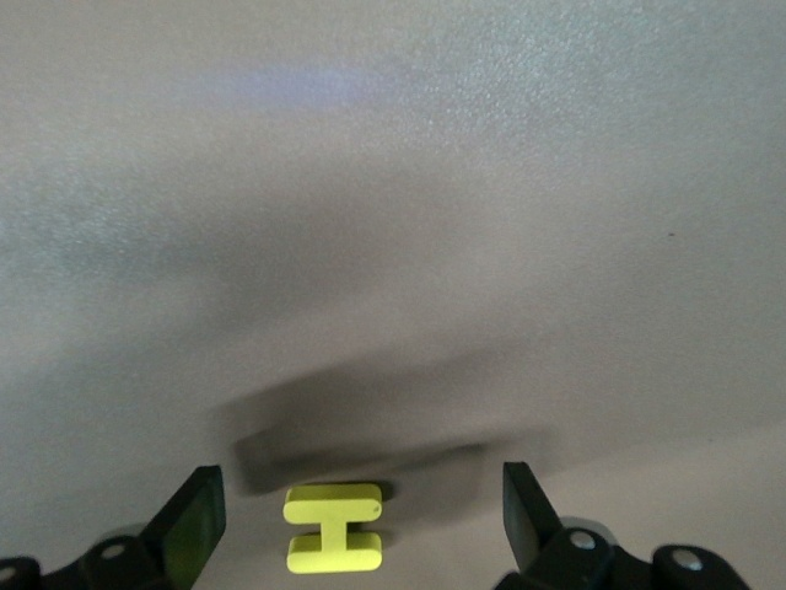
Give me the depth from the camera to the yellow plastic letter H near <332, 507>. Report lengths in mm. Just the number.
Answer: 154
